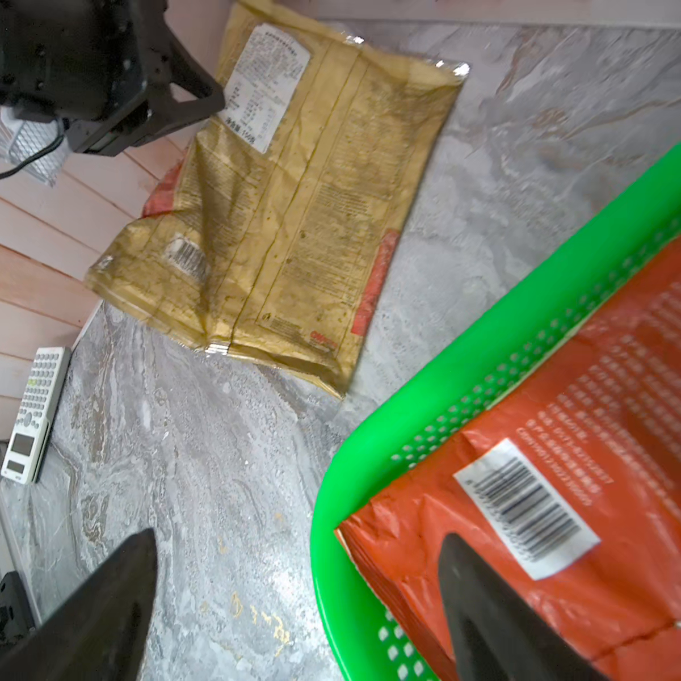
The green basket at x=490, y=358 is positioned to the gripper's right.
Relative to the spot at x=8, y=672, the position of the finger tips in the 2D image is higher.
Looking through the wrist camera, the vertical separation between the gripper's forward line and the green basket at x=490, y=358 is 0.003 m up.
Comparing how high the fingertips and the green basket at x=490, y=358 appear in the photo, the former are lower.
